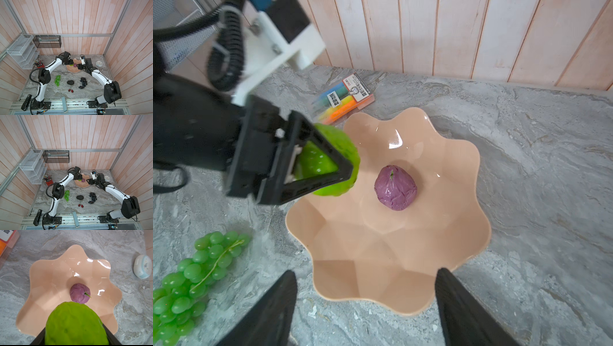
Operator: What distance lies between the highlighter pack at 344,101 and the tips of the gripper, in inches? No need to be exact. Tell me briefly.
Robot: About 15 inches from the highlighter pack at 344,101.
